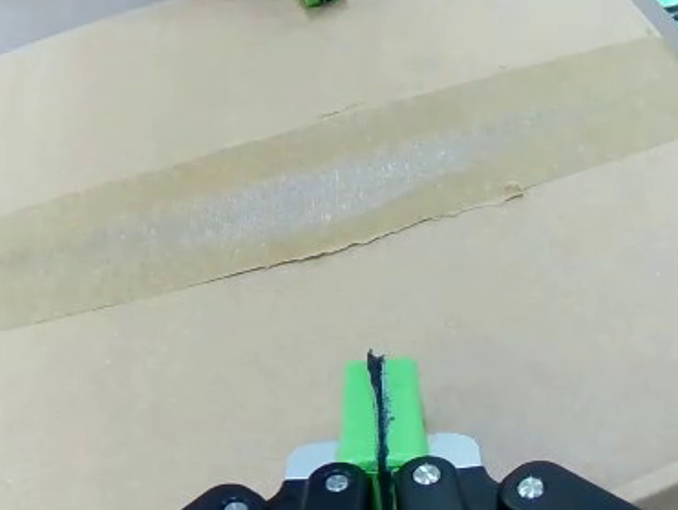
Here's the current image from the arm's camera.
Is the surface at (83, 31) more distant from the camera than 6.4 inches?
yes
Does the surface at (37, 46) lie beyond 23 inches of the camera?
no
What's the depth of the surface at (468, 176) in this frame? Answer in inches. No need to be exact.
The surface at (468, 176) sits about 8 inches away.
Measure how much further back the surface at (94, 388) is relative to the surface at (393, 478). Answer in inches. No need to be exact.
It's 2 inches deeper.
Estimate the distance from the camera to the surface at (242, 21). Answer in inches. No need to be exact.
The surface at (242, 21) sits about 10 inches away.
